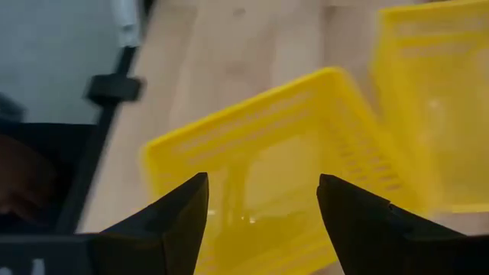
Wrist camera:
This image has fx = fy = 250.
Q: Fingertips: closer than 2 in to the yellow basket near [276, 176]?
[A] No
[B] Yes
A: [A]
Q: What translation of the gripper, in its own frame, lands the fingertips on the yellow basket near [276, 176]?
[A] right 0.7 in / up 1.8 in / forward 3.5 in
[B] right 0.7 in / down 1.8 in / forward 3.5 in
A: [B]
